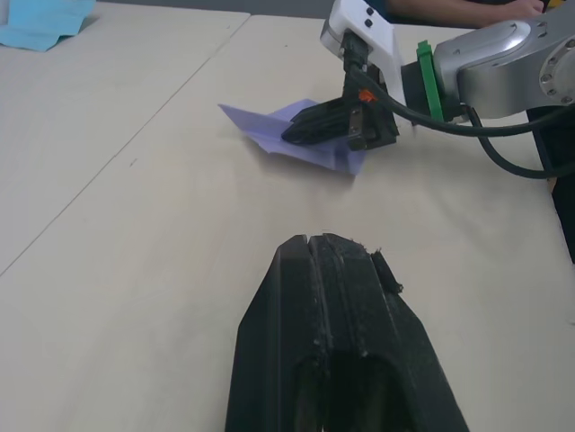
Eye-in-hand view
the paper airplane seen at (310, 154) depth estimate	11.4 in
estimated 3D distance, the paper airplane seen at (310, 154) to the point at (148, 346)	7.1 in
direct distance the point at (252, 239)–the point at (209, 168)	3.5 in
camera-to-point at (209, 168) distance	12.2 in
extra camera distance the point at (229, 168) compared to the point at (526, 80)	3.4 in
